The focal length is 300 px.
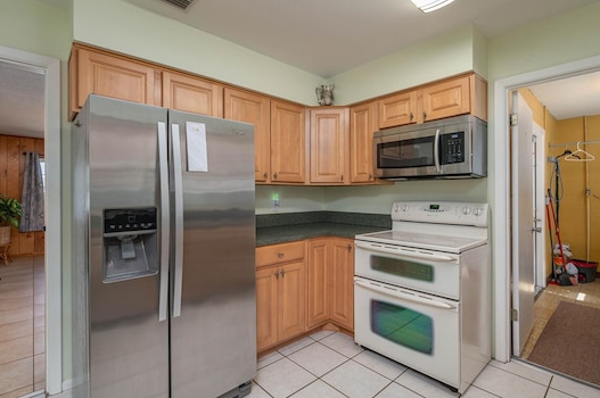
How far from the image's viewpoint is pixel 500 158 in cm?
236

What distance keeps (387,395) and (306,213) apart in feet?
6.30

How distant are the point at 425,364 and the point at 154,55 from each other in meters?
2.76

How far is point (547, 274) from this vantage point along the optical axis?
4.21 metres

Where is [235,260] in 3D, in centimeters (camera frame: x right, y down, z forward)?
(-40, 38, 183)

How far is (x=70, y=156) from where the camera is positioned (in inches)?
77.8

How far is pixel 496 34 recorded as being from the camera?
95.0 inches

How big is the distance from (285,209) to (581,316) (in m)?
3.18

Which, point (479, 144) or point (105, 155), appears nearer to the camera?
point (105, 155)

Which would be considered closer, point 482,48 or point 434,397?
point 434,397

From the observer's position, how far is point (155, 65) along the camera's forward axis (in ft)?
6.62

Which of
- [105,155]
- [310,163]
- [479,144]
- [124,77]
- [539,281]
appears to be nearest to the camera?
[105,155]

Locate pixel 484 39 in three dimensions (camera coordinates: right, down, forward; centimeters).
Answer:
(142, -123, 243)

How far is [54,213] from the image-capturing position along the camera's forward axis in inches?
75.8

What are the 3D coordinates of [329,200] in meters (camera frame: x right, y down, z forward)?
(0.34, 0.02, 3.62)

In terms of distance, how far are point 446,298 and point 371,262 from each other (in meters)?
0.58

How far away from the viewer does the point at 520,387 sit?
2.06 meters

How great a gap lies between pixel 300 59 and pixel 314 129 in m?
0.64

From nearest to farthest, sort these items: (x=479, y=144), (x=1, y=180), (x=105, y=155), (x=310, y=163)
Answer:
(x=105, y=155) → (x=479, y=144) → (x=310, y=163) → (x=1, y=180)

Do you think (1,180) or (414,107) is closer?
(414,107)

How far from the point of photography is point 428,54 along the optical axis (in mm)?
2450

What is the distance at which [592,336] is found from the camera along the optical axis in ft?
9.06

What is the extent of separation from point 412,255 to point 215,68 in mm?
1992
